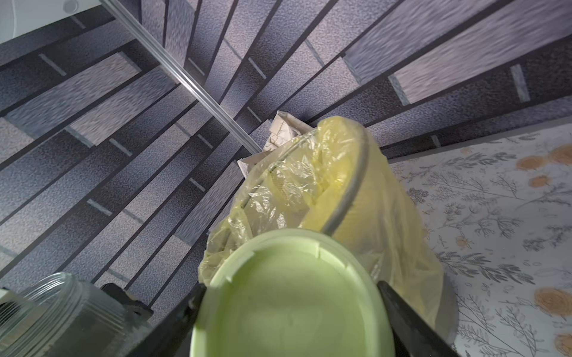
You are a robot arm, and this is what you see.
What's the range from the camera to the spot at pixel 57,170?
A: 581 mm
B: 1126 mm
A: 581 mm

Depth reading at the pale green round lid at 291,306?
A: 171 mm
B: 342 mm
C: 43 mm
D: 85 mm
D: 85 mm

For this image, determine the depth of the spot at pixel 170,252.
A: 719 mm
B: 1244 mm
A: 719 mm

what is distance of the spot at pixel 309,59 to the camera
A: 2367 mm
B: 1111 mm
C: 5040 mm
D: 522 mm
D: 522 mm

What distance separates the spot at pixel 353,336 from the camera?
A: 131 mm
B: 222 mm
C: 375 mm
D: 78 mm
D: 78 mm

Quick sanity check: the spot at pixel 110,169 more than 1400 mm out from the camera?
A: Yes
B: No
B: No

